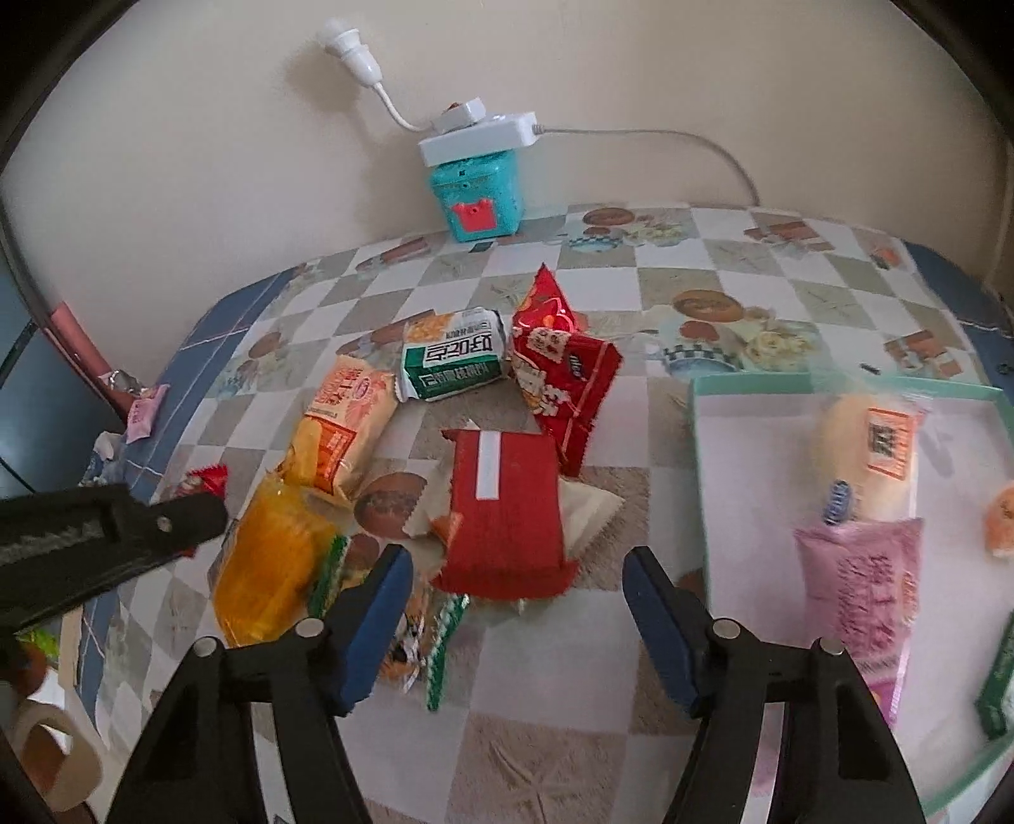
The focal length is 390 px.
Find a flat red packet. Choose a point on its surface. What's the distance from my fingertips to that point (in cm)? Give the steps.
Where the fingertips would meet: pixel (517, 554), depth ≈ 12.9 cm
Flat red packet: pixel (503, 507), depth ≈ 14.2 cm
Ahead = object depth - fingertip depth = 14.2 - 12.9 = 1.3 cm
Right of the fingertips ≈ -0.5 cm
Down from the fingertips ≈ -1.4 cm
Distance = √(ahead² + right² + down²) = √(1.3² + (-0.5)² + (-1.4)²) = 2.0 cm
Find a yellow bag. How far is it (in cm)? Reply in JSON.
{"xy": [273, 558], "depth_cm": 15.3}
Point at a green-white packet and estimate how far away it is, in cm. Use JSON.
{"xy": [454, 361], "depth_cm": 22.1}
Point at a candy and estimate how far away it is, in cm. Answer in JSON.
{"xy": [206, 479], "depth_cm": 12.4}
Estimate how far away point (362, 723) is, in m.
0.138
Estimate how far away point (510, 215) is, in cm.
34.6
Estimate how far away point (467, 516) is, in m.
0.141
